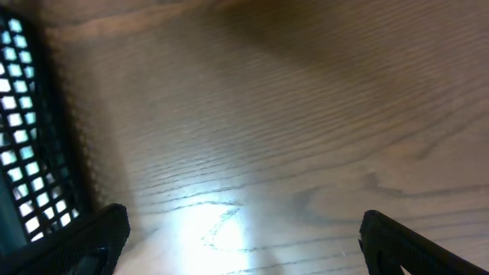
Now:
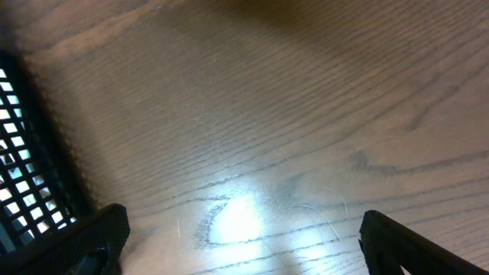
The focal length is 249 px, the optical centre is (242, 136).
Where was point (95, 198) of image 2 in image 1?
[97, 190]
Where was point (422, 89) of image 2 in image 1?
[435, 123]
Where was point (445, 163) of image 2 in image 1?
[445, 193]
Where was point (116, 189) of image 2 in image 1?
[124, 182]
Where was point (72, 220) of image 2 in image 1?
[74, 213]
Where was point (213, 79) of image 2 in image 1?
[247, 85]
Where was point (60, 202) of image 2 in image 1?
[65, 189]
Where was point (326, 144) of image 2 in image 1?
[344, 162]
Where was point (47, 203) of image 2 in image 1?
[53, 190]
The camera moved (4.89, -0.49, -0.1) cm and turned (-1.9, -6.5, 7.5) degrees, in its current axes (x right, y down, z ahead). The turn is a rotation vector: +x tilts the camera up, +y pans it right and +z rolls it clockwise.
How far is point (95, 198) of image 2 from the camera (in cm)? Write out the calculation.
In image 1: (97, 190)
Lens distortion: small
Corrected for the turn = (97, 190) rotated by (1.9, 6.5, -7.5) degrees = (141, 194)
Disparity in x = 141 - 95 = 46 px
Pixels from centre = 141 - 242 = -101 px
Depth = (focal length * move right - pixels from centre * move ahead) / disparity = (249 * 4.89 - (-101) * (-0.1)) / 46 = (1217.61 - 10.1) / 46 = 1207.51 / 46 = 26.3 cm
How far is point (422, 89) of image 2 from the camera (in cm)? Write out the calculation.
In image 1: (435, 123)
Lens distortion: small
Corrected for the turn = (435, 123) rotated by (1.9, 6.5, -7.5) degrees = (481, 83)
Disparity in x = 481 - 422 = 59 px
Pixels from centre = 481 - 242 = 239 px
Depth = (focal length * move right - pixels from centre * move ahead) / disparity = (249 * 4.89 - 239 * (-0.1)) / 59 = (1217.61 - (-23.9)) / 59 = 1241.51 / 59 = 21.0 cm
